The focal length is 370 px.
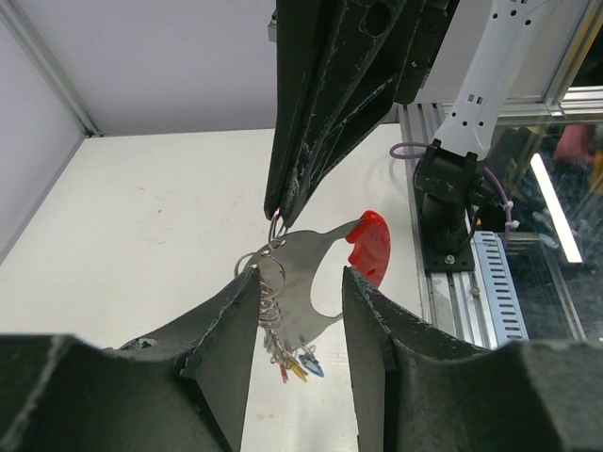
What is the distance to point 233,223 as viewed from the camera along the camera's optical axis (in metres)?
0.630

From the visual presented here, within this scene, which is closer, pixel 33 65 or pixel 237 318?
pixel 237 318

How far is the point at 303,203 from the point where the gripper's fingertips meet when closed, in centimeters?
2.9

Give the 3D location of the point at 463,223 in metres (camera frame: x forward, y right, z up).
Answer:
(0.555, 0.243, 0.009)

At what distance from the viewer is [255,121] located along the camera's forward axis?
82.8 cm

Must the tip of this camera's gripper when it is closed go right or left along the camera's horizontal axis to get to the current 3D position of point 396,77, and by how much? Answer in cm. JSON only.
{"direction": "right", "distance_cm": 4.0}

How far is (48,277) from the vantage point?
60.7 cm

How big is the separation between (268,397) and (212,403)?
419 mm

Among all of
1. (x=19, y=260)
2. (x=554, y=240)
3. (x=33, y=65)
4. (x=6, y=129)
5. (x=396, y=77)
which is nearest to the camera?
(x=396, y=77)

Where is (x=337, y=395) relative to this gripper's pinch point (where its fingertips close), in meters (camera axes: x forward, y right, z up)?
(0.297, 0.043, -0.183)

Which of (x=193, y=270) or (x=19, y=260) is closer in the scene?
(x=193, y=270)

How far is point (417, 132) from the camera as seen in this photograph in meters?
0.716

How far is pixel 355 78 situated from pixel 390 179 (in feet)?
1.783

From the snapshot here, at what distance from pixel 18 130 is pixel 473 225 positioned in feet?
2.748

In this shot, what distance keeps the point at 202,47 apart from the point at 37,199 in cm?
44.7

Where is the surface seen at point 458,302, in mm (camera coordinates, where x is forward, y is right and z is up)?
(500, 213, -99)

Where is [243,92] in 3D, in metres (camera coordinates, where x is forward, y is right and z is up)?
(0.774, -0.123, 0.288)

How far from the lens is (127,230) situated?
650 mm

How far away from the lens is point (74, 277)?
23.65 inches

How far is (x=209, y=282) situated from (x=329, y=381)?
0.761 ft

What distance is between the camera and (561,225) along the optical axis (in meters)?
0.553

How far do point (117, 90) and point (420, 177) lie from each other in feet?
2.247

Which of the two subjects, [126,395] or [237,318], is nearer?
[126,395]

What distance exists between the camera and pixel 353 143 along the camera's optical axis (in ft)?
0.558

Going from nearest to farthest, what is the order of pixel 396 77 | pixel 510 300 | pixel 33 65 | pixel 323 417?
1. pixel 396 77
2. pixel 323 417
3. pixel 510 300
4. pixel 33 65

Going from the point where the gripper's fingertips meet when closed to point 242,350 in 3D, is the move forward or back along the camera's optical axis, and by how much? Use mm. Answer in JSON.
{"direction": "back", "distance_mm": 42}

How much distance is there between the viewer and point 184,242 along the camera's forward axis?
0.618 metres
